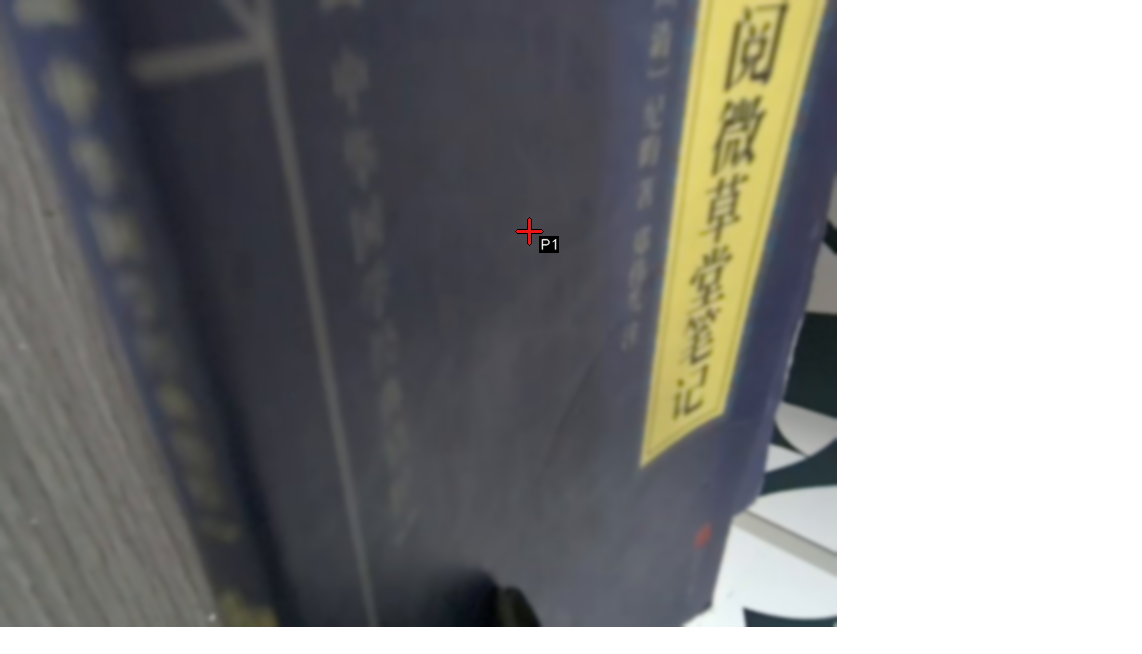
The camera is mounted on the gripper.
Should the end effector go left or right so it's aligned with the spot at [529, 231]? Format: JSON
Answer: {"answer": "right"}
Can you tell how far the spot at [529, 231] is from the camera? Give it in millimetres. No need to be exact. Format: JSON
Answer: {"answer_mm": 83}
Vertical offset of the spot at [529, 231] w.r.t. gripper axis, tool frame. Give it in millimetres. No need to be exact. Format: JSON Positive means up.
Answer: {"up_mm": 59}
